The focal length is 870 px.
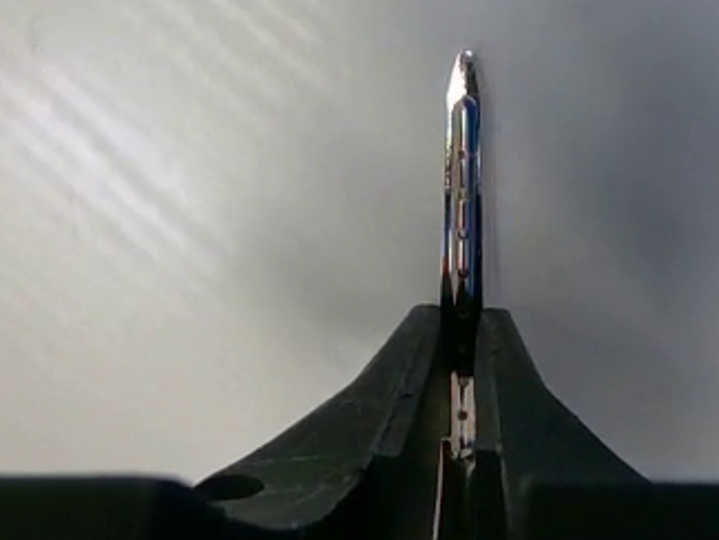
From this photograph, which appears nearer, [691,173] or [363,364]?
[691,173]

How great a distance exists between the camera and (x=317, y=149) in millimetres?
148

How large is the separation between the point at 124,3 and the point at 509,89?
6.3 centimetres

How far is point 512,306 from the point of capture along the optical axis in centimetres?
15.5

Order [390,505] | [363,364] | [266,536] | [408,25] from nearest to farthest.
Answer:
[266,536] → [390,505] → [408,25] → [363,364]

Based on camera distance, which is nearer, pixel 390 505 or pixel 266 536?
pixel 266 536

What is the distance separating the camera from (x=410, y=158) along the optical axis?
0.483 ft

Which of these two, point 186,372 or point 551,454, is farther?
point 186,372

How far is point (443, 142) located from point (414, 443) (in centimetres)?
6.9

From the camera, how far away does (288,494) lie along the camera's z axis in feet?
0.247

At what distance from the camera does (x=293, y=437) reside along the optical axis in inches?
3.66

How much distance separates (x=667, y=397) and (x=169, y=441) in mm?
94

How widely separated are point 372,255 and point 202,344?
3.6 centimetres

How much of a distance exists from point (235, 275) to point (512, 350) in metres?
0.059

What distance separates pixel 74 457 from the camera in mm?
177

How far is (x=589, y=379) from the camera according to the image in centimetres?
15.9

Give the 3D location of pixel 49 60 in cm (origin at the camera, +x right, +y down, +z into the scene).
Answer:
(-5.0, -3.4, 14.8)

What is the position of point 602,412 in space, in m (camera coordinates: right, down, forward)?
(0.046, 0.027, 0.161)

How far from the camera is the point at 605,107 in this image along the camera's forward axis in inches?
5.50

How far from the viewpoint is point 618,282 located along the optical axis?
15.1 cm

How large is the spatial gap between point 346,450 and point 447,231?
69mm

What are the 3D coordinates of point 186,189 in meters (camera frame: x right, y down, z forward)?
(-0.029, -0.014, 0.154)

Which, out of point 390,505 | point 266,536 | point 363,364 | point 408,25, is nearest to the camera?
point 266,536
